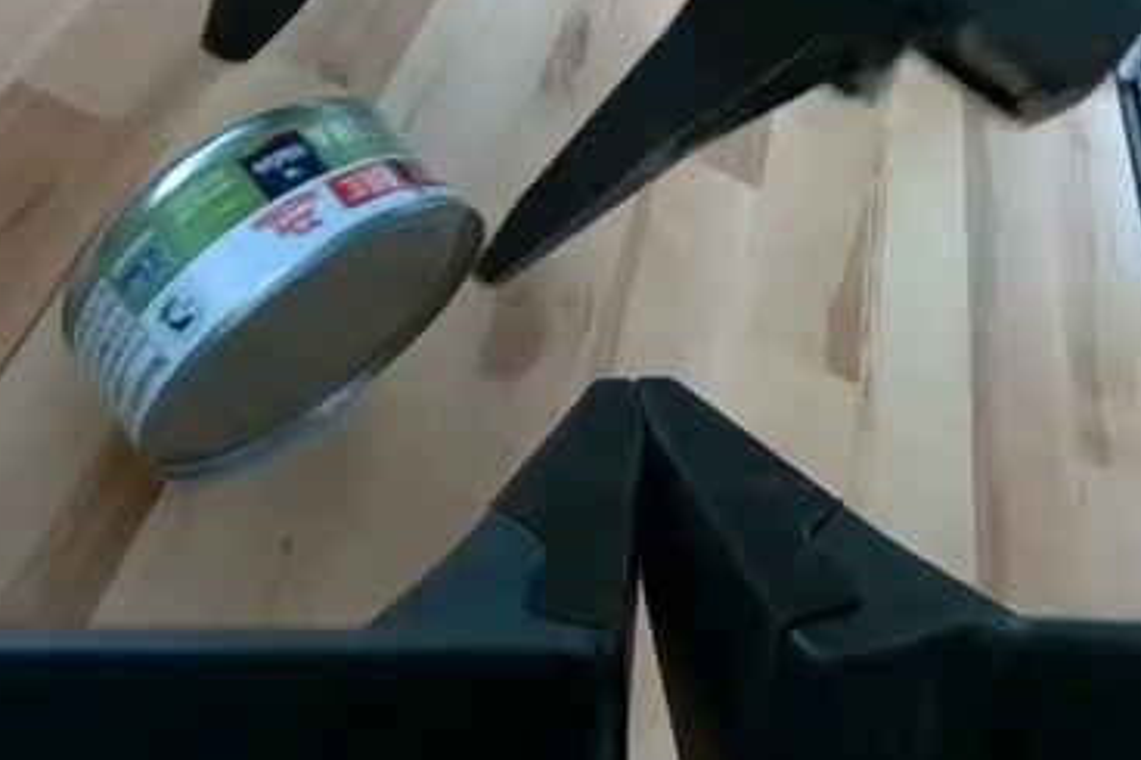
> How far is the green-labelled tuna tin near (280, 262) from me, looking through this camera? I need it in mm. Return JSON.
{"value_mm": 176}
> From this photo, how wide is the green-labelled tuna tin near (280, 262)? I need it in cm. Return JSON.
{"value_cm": 7.2}
